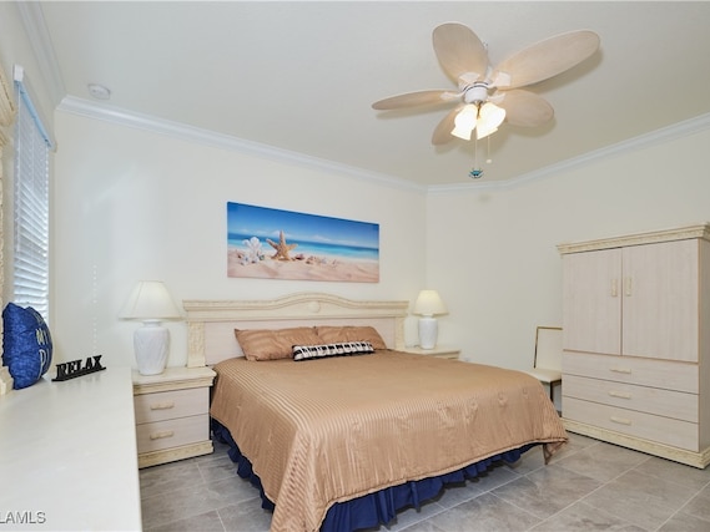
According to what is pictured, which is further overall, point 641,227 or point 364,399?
point 641,227

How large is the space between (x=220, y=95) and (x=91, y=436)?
7.81ft

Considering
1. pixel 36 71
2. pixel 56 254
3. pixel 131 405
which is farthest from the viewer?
pixel 56 254

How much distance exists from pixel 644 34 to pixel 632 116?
1.06 m

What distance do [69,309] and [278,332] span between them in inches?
60.0

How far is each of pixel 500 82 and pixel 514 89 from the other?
0.75ft

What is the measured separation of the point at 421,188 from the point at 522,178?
1133 mm

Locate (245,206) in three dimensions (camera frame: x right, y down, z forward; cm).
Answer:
(-99, -54, 357)

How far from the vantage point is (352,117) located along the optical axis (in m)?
3.08

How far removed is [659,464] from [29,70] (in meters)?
4.59

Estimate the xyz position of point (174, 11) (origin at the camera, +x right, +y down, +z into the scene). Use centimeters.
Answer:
(-91, -128, 199)

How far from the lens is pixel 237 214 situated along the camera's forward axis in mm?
3525

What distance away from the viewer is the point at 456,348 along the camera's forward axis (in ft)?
15.1

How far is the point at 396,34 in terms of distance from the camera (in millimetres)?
2129

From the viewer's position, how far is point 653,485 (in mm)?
2410

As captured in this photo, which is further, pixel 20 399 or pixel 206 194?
pixel 206 194

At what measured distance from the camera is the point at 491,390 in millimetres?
2259

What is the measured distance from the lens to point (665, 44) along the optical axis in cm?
217

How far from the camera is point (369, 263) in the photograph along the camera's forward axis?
14.2 ft

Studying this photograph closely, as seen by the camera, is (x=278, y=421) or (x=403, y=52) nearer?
(x=278, y=421)

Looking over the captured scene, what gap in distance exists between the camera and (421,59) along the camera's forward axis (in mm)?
2331

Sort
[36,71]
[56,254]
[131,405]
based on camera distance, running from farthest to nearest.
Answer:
[56,254], [36,71], [131,405]

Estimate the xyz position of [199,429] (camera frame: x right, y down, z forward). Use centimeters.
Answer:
(-110, 116, 278)
